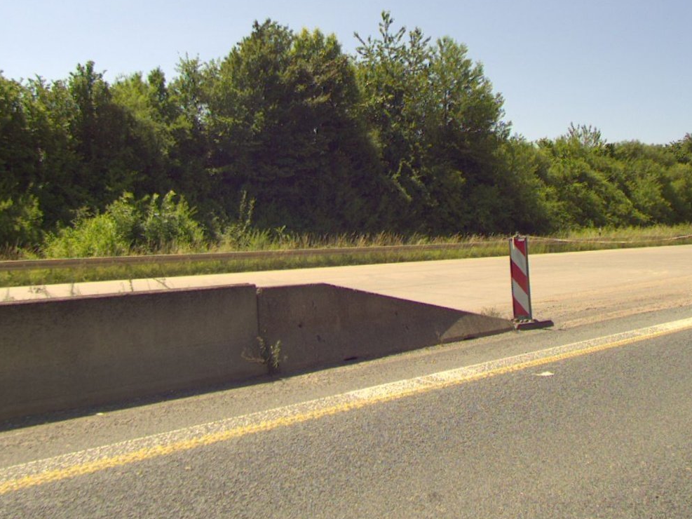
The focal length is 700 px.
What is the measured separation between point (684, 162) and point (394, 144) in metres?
36.4

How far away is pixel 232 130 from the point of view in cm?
3462

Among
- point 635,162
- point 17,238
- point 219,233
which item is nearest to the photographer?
point 17,238

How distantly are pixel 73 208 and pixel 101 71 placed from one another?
6760 mm

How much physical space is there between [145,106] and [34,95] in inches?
202

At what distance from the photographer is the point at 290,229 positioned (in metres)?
35.8

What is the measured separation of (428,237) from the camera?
41.1 m

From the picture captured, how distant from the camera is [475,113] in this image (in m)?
47.0

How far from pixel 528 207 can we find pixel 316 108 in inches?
667

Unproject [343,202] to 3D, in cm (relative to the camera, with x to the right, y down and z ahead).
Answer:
(-15, -320, 4033)

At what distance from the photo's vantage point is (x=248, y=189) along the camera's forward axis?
35319mm

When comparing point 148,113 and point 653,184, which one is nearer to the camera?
point 148,113

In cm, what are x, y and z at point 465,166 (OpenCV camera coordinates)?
(808, -605, 4710)

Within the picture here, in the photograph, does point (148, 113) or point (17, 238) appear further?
point (148, 113)

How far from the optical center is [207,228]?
3253cm

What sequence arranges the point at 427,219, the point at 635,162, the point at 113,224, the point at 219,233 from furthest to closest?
the point at 635,162, the point at 427,219, the point at 219,233, the point at 113,224

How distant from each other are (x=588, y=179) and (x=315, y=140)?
28762 millimetres

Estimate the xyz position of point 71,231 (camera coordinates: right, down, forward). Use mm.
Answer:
(-10329, -1018, 25770)

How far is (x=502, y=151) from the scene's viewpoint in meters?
46.2

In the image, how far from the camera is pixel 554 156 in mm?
58131

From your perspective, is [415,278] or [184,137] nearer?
[415,278]

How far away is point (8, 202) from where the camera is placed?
24.9 m

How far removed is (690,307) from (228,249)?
18991mm
